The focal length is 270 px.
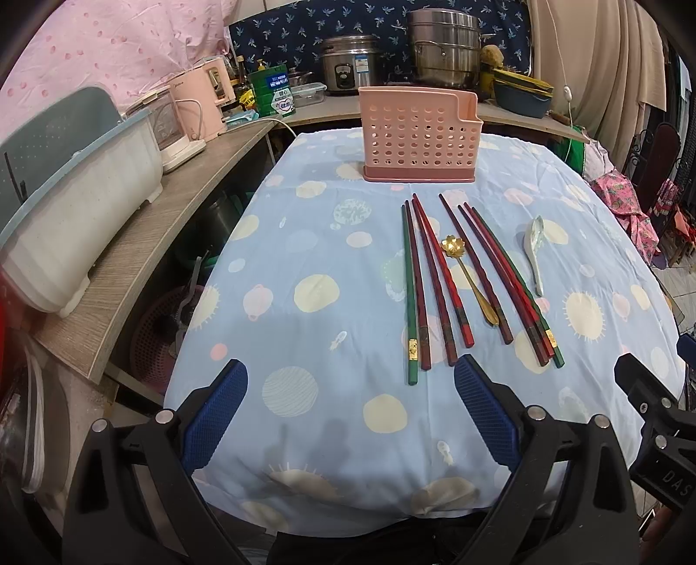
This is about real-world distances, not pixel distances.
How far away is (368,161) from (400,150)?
52 mm

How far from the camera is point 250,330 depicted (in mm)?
247

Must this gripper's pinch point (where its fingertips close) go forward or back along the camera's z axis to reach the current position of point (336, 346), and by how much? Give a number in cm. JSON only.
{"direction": "forward", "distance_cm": 9.7}

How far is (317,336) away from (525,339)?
0.20 meters

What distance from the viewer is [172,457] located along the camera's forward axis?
0.05 metres

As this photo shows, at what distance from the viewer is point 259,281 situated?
0.940ft

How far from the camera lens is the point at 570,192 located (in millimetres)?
356

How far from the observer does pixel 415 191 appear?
36.9cm

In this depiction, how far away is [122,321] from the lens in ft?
0.74

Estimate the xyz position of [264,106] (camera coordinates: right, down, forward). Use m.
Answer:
(-0.262, -0.548, 0.675)

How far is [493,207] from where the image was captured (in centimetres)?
32.9

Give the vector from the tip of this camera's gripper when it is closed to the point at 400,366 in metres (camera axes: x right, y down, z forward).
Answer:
(0.043, 0.035, 0.079)

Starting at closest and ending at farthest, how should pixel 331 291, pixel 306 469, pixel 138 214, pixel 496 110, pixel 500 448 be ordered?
pixel 500 448 < pixel 306 469 < pixel 331 291 < pixel 138 214 < pixel 496 110

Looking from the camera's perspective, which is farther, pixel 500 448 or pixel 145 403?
pixel 145 403

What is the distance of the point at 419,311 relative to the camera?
0.24 metres

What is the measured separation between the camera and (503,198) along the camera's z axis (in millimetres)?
342

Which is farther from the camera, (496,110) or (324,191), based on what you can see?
(496,110)

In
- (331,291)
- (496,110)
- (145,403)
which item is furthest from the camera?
(496,110)

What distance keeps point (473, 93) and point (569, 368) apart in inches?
15.84

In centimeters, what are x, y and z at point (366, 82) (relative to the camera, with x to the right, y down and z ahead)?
(6.7, -75.6, 80.7)

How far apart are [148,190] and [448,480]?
590 millimetres

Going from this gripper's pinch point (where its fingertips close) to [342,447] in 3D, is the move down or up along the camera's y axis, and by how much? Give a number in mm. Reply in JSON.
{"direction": "down", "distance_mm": 87}

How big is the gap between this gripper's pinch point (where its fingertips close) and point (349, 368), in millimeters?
90

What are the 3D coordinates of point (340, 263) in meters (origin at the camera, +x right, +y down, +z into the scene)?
(-0.009, -0.020, 0.291)

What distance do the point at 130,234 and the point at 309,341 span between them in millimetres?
370

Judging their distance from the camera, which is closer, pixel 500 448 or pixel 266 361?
pixel 500 448

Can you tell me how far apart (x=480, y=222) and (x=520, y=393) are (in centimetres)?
21.9
